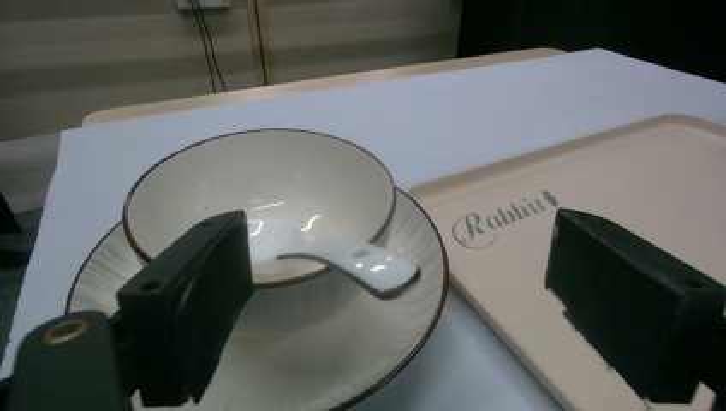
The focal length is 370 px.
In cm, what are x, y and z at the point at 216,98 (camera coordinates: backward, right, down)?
(-47.9, -19.0, -13.9)

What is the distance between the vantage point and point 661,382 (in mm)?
64

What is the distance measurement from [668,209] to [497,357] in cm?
20.2

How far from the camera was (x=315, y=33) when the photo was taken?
1446 mm

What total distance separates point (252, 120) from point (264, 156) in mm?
193

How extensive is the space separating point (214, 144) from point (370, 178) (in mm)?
84

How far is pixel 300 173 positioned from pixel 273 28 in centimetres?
134.8

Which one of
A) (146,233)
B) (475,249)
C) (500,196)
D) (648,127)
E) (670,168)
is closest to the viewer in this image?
(146,233)

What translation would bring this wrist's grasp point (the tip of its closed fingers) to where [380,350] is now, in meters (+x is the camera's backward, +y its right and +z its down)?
(-0.058, -0.001, 0.059)

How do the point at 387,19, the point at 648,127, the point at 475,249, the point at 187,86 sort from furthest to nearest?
the point at 387,19 → the point at 187,86 → the point at 648,127 → the point at 475,249

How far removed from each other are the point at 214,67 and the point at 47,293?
1279 mm

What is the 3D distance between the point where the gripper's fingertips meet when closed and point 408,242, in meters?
0.101

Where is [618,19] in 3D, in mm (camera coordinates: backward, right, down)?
(-1128, 782, -570)

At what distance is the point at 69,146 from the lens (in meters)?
0.335

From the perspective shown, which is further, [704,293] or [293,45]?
[293,45]

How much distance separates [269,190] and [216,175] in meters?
0.030

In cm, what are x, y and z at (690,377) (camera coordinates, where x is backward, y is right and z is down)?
(-6.4, 5.7, 3.0)

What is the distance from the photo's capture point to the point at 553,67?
1.807 feet

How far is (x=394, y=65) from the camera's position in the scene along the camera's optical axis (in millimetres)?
1682

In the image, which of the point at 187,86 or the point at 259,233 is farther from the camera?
the point at 187,86

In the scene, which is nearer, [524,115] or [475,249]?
[475,249]

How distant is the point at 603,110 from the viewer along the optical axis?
42.9cm

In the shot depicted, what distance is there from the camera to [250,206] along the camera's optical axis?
210 millimetres

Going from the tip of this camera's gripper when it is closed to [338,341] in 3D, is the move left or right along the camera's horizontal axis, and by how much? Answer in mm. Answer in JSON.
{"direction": "left", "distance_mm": 22}

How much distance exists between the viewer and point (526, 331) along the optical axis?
0.191 meters

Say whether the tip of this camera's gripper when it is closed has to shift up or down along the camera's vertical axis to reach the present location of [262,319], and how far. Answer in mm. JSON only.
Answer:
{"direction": "down", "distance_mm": 33}

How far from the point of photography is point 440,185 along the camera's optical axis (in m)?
0.286
